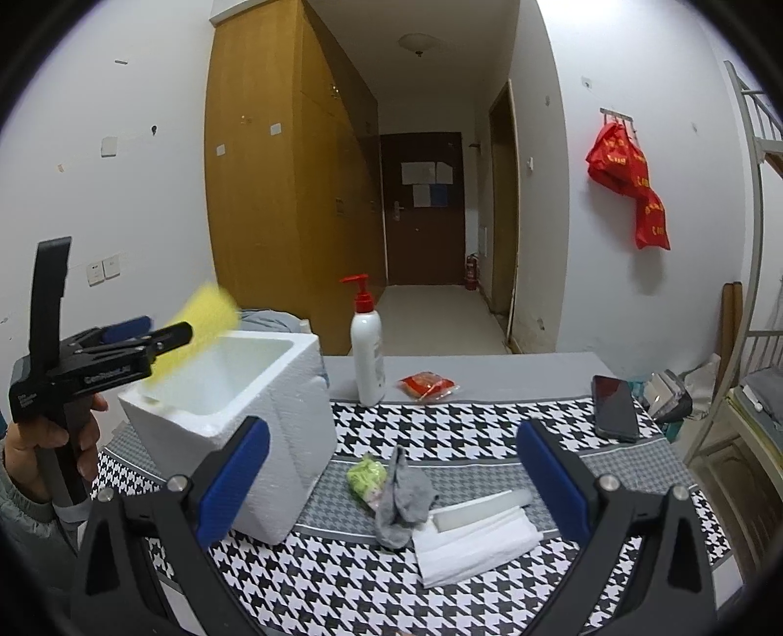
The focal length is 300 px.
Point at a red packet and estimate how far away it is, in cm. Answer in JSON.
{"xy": [426, 384], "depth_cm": 46.8}
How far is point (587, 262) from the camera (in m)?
1.137
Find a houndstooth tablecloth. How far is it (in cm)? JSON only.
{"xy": [440, 426], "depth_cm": 40.7}
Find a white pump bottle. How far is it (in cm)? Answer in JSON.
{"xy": [368, 352], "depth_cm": 42.5}
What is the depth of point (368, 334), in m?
0.419
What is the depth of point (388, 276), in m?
4.010
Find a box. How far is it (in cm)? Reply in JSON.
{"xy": [279, 441], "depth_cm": 24.4}
